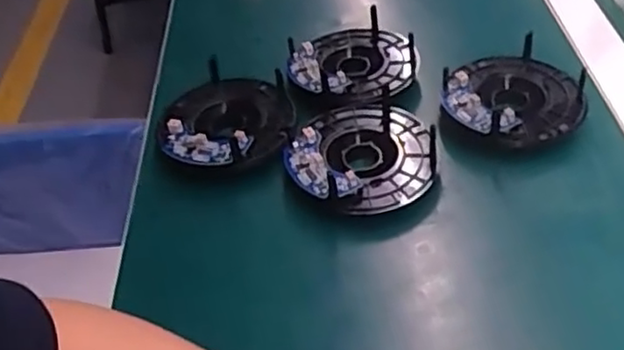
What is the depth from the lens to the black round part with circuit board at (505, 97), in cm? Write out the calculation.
Edge pixels: (440, 103), (587, 103)
Physical size parallel to the image plane ≈ 10.8 cm
Apparent size = 587 − 440 = 147 px
Focal length ≈ 680 px
Distance = focal length × physical size / apparent size = 680 × 10.8 / 147 = 50.0 cm
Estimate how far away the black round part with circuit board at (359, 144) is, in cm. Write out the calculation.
Edge pixels: (282, 154), (437, 154)
Physical size parallel to the image plane ≈ 10.6 cm
Apparent size = 437 − 282 = 155 px
Distance = focal length × physical size / apparent size = 680 × 10.6 / 155 = 46.5 cm
